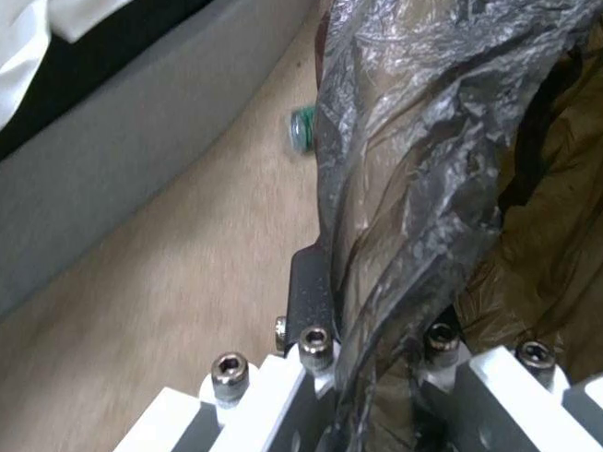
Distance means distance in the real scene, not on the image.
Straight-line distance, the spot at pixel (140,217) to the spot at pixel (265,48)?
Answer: 0.378 meters
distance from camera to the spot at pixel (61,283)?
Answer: 0.693 meters
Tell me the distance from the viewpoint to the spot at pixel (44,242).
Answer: 0.656 meters
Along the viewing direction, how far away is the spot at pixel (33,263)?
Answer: 0.656 meters
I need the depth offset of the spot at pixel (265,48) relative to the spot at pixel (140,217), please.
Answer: 0.179 meters
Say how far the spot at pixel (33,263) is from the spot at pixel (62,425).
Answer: 0.189 meters
